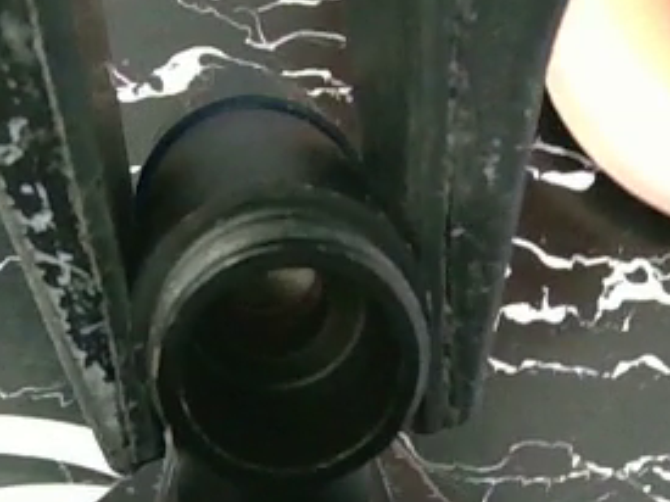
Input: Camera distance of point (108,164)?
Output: about 2.9 inches
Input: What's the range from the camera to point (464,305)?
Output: about 3.3 inches
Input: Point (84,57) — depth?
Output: about 2.7 inches
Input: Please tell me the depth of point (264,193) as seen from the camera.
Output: about 2.9 inches
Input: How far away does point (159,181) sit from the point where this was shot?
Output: about 3.5 inches
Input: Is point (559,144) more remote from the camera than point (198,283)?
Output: yes
